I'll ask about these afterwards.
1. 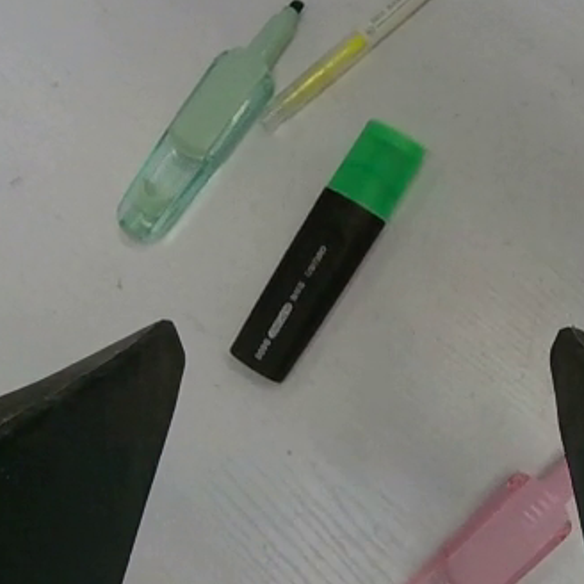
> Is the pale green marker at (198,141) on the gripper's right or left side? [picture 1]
Left.
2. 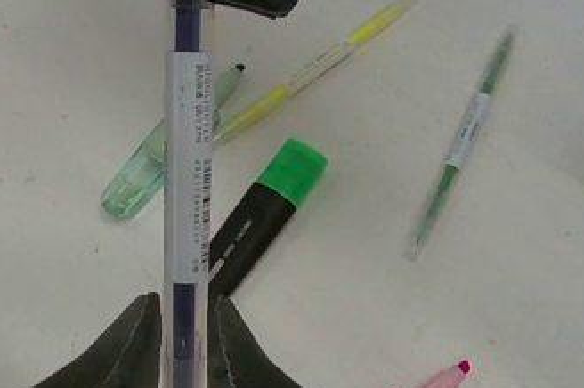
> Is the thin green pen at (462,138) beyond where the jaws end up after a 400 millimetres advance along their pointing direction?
No.
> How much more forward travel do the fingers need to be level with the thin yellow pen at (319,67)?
~248 millimetres.
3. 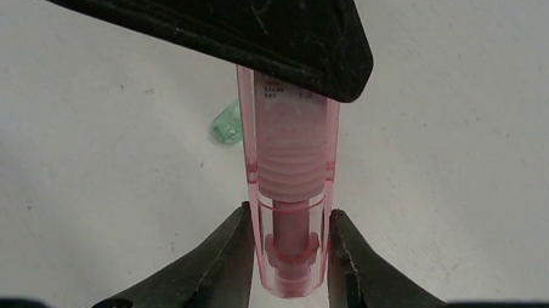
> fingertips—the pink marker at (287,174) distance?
~26 millimetres.
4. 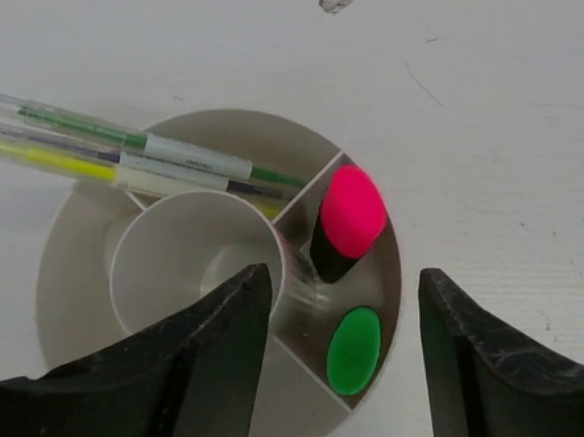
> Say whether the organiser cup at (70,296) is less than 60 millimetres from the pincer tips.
No.
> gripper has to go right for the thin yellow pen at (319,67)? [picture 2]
Yes.
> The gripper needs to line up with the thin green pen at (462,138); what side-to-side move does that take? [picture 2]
Right: 136 millimetres.
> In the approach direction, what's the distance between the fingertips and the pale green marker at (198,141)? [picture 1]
~130 millimetres.
